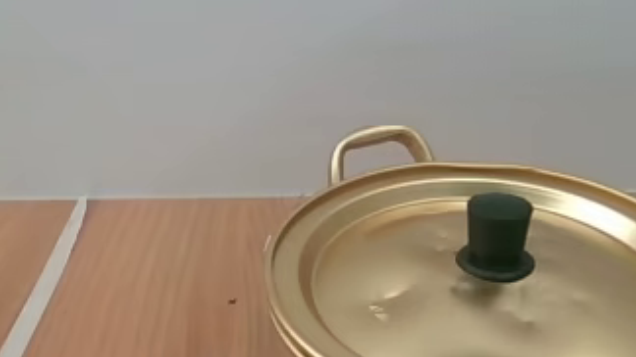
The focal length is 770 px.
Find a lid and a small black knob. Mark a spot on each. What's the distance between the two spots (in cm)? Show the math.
Lid: pixel (523, 299), depth: about 26.2 cm
Small black knob: pixel (497, 257), depth: about 27.2 cm
Offset in the image plane: about 1.5 cm
Depth offset = 27.2 - 26.2 = 1.0 cm
Straight-line distance = sqrt(offset in the image plane^2 + depth offset^2) = sqrt(1.5^2 + 1.0^2) = 1.8 cm
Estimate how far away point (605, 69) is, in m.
0.45
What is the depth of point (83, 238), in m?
0.47
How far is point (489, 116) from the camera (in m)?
0.47
